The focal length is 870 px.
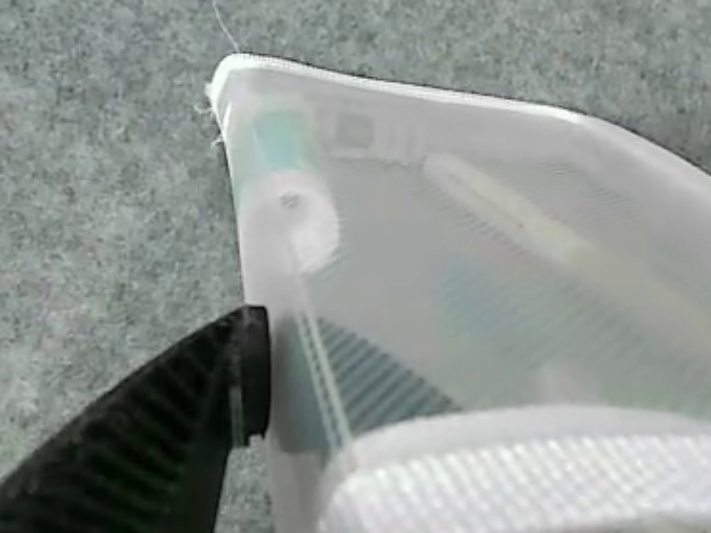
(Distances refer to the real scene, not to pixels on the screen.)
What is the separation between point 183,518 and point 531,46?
222 mm

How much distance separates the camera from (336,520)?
0.293 ft

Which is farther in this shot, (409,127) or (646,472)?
(409,127)

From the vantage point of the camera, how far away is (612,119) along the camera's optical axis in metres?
0.288

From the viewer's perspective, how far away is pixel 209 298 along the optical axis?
0.272 meters

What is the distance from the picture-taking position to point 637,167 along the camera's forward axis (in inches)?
10.99

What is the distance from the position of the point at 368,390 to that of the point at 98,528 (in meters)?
0.036

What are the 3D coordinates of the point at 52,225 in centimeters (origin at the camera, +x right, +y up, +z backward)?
(-9.2, 1.2, -26.2)

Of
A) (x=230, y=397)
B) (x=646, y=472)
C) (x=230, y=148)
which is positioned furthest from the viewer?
(x=230, y=148)

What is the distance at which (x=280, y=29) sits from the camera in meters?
0.267

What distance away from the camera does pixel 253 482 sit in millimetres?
281

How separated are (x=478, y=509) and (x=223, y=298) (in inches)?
7.60

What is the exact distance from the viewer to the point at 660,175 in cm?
28.1

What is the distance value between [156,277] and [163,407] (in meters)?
0.163

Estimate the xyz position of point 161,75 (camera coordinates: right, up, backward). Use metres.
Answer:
(-0.060, 0.059, -0.263)

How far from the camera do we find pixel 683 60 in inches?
11.47

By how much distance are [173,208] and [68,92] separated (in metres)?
0.047

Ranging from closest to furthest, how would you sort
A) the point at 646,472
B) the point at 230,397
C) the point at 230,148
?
the point at 646,472, the point at 230,397, the point at 230,148

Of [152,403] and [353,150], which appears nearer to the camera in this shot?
[152,403]

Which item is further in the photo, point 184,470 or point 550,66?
point 550,66

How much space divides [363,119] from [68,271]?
0.332 ft

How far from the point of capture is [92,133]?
0.856 feet

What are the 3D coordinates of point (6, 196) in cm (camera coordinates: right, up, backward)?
(-10.5, 2.1, -25.9)
